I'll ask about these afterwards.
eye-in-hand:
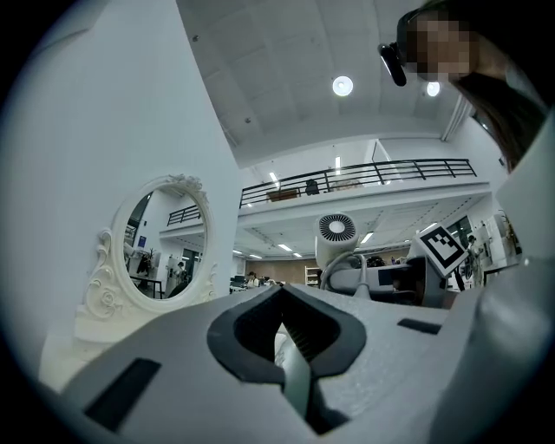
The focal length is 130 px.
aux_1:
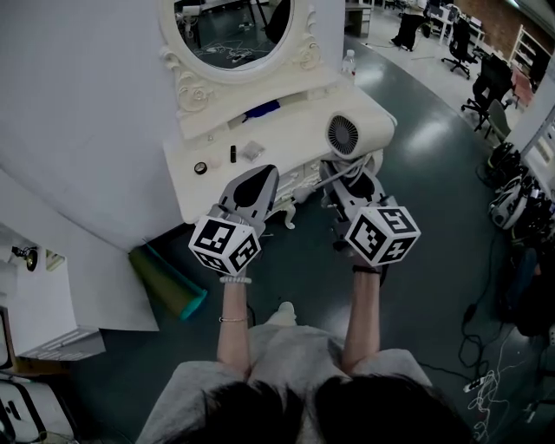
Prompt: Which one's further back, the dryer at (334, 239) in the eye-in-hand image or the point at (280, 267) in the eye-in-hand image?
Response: The point at (280, 267) in the eye-in-hand image lies farther out.

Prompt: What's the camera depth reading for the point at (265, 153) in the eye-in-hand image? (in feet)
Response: It's about 14.2 ft away.

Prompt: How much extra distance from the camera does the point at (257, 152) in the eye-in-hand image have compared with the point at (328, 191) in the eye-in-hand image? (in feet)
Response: 4.2 ft farther.

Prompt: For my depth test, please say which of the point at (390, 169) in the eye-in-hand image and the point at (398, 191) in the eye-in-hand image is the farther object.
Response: It would be the point at (390, 169) in the eye-in-hand image.

